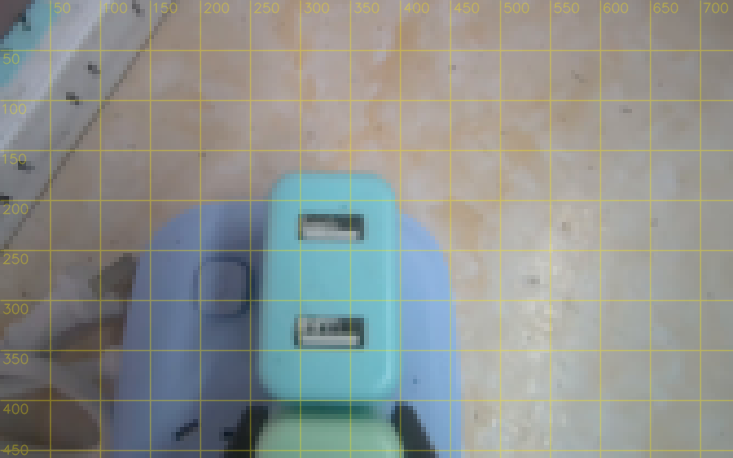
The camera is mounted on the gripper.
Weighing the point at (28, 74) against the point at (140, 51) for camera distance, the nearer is the point at (28, 74).
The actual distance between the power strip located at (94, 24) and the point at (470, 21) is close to 6 in.
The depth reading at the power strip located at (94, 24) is 5 in.
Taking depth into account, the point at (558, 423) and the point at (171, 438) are 5 in apart.
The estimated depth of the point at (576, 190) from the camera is 6 in.
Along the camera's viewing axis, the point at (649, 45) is 7 in out.
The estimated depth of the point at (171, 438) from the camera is 4 in.
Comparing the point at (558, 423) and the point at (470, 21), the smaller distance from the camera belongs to the point at (558, 423).
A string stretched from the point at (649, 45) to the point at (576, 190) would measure 3 in.
